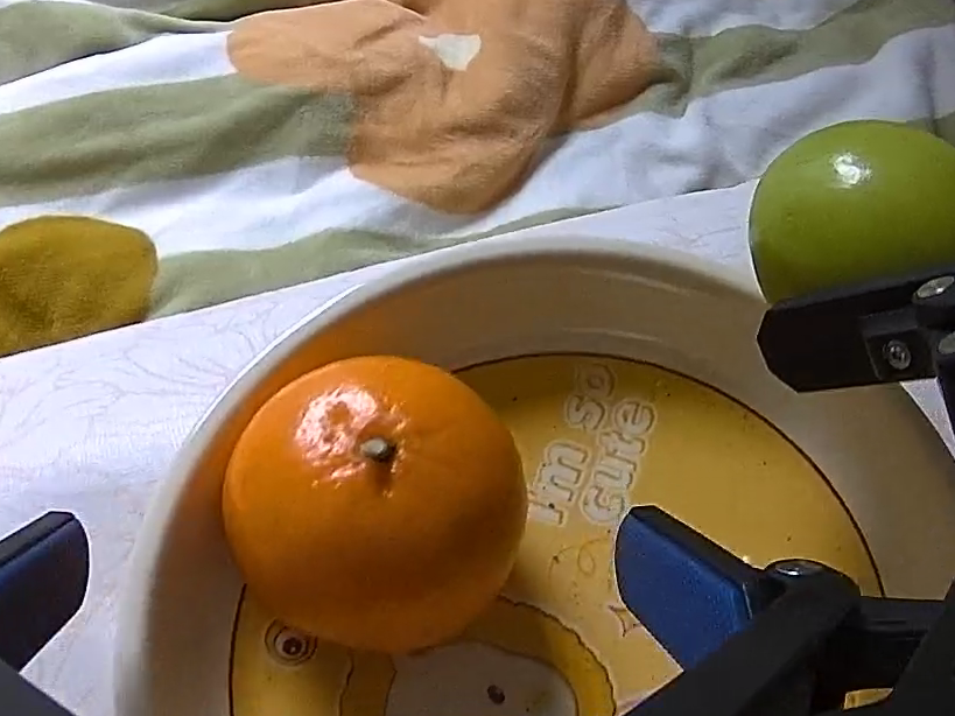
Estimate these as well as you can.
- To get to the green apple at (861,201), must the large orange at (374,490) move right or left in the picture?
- right
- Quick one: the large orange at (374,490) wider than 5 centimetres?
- yes
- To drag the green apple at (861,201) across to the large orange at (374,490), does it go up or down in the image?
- down
